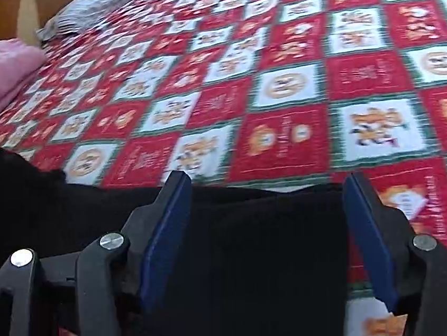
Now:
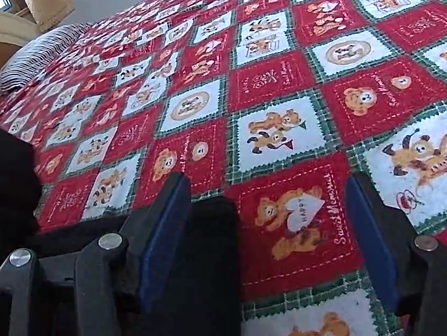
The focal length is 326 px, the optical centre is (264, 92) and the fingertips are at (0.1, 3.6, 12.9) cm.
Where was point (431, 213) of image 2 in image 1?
out of view
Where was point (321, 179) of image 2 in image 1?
[422, 180]
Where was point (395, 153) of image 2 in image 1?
out of view
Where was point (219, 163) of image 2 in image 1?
[323, 149]
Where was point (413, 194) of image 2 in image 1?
out of view
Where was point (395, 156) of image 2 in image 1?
out of view
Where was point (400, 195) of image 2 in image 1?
out of view
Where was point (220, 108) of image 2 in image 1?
[319, 94]
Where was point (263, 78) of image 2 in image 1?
[361, 72]
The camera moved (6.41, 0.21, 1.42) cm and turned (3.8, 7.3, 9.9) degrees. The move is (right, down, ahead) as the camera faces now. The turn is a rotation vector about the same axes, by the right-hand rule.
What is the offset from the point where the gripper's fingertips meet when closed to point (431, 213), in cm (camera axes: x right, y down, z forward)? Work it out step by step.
Same point in image 1: out of view, so can't triangulate
Estimated depth: about 15.2 cm
Right of the camera: about 9.1 cm
Down from the camera: about 6.6 cm
From the fingertips = (right, down, depth) - fingertips = (9.1, 6.6, 15.2) - (0.1, 3.6, 12.9) = (9.0, 3.0, 2.3) cm
Would closing now pinch that exact spot? no
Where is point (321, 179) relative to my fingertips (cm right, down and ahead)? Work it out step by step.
Same point in image 1: (422, 180)
Lens distortion: too large to triangulate
Estimated depth: about 21.5 cm
Right of the camera: about 3.9 cm
Down from the camera: about 6.0 cm
From the fingertips = (right, down, depth) - fingertips = (3.9, 6.0, 21.5) - (0.1, 3.6, 12.9) = (3.8, 2.4, 8.6) cm
Would closing now pinch that exact spot? no
